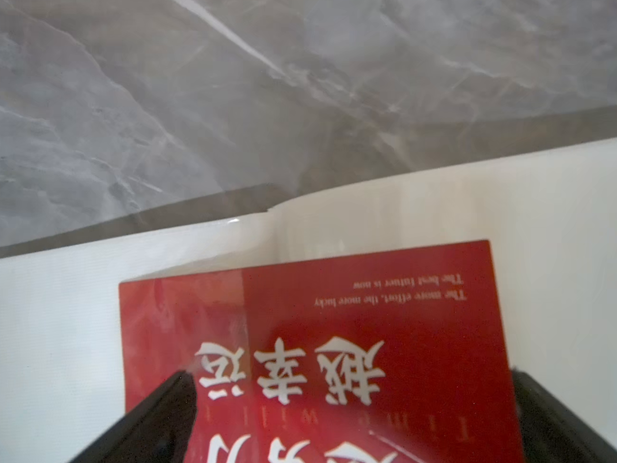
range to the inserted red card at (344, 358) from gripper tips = 1.1 centimeters
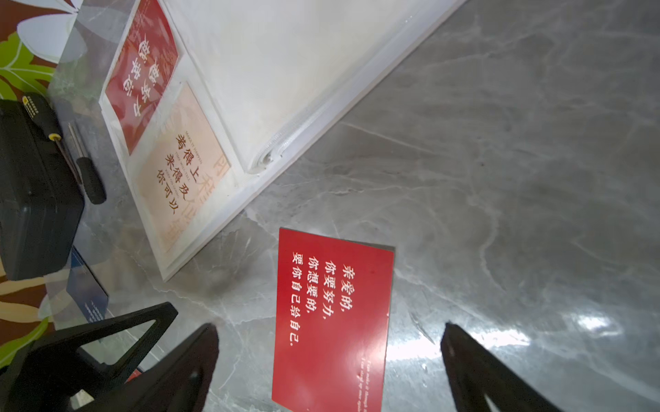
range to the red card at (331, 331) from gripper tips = 8.7 centimeters
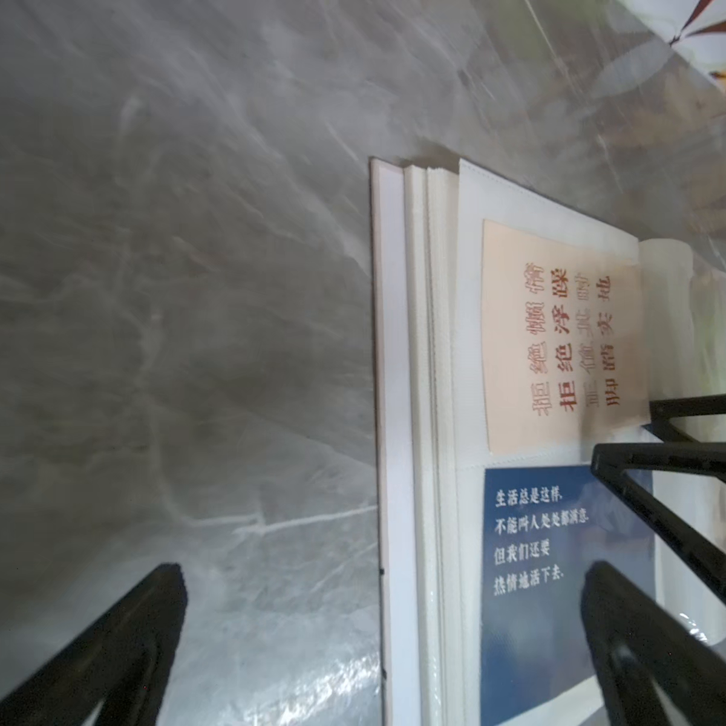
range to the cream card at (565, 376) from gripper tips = 16.1 centimeters
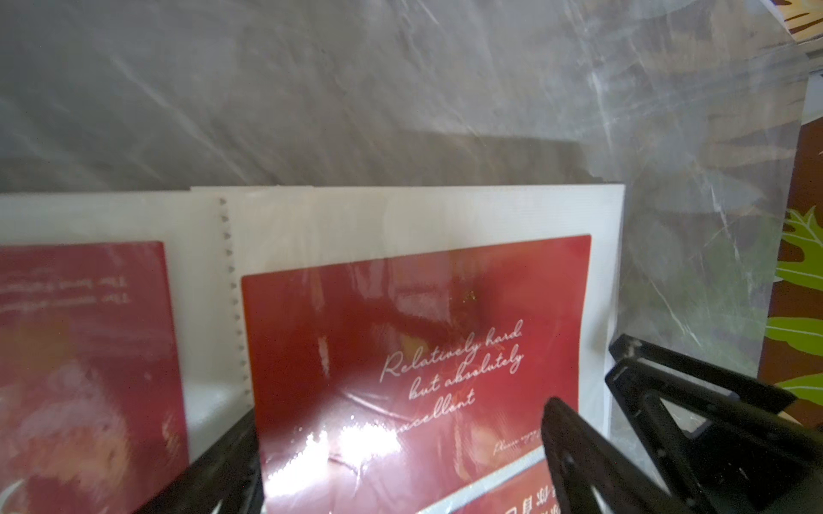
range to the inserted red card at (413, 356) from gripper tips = 2.1 centimeters
